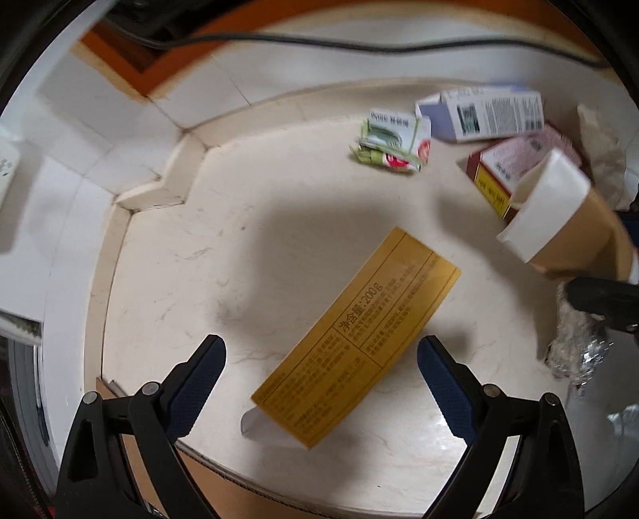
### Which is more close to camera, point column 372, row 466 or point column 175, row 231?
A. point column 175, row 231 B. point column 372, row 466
B

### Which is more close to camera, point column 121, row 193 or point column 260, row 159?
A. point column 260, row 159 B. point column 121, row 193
A

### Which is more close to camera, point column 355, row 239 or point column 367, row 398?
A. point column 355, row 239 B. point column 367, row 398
B

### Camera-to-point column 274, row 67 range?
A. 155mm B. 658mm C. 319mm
A

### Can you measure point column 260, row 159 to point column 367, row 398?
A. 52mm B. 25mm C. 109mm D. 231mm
D

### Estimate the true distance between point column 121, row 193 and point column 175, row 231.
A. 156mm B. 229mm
A

